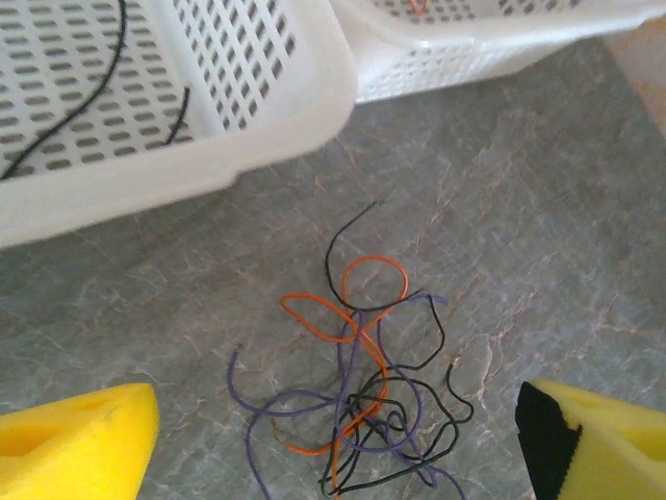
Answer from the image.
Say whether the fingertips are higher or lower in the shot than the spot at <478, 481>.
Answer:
higher
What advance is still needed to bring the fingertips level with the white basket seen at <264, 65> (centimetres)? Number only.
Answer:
13.5
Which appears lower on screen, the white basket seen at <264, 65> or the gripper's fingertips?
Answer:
the gripper's fingertips
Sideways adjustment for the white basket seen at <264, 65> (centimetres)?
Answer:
left: 3.2
